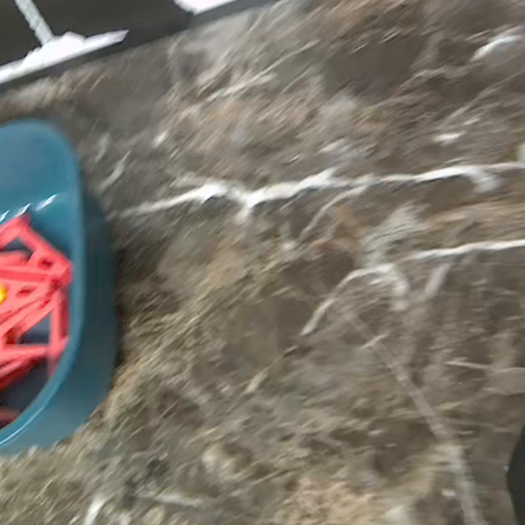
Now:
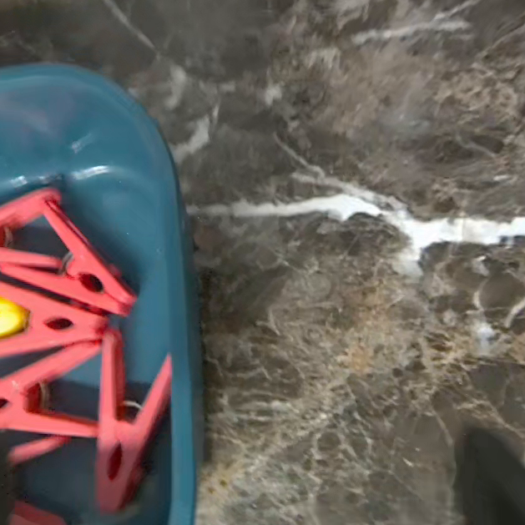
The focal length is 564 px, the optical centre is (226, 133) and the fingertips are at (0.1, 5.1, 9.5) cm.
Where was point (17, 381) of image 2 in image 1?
out of view
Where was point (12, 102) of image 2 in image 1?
out of view
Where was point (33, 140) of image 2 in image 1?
[10, 185]
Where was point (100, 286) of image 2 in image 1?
[51, 264]
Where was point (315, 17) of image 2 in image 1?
[185, 90]
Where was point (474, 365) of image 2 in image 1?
[283, 267]
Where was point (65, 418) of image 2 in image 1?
[28, 346]
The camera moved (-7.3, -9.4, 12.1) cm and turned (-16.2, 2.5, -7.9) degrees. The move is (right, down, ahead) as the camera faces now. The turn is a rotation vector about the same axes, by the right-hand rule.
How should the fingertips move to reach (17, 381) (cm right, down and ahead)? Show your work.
Match in image 1: out of view, so can't triangulate
Depth by eye ≈ 21.5 cm
Right of the camera ≈ -8.0 cm
Down from the camera ≈ 8.8 cm
Offset = (right, down, depth) − fingertips = (-8.0, 8.8, 21.5) − (0.1, 5.1, 9.5) = (-8.1, 3.7, 12.0) cm
Between the fingers? no
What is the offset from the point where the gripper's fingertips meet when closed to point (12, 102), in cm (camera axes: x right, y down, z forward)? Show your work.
Match in image 1: out of view, so can't triangulate
Depth by eye ≈ 20.5 cm
Right of the camera = (x − centre x) × depth / focal length = (12 − 226) × 20.5 / 564 = -7.8 cm
Down from the camera = (y − centre y) × depth / focal length = (102 − 133) × 20.5 / 564 = -1.1 cm
Offset = (right, down, depth) − fingertips = (-7.8, -1.1, 20.5) − (0.1, 5.1, 9.5) = (-7.9, -6.2, 11.0) cm
Between the fingers? no
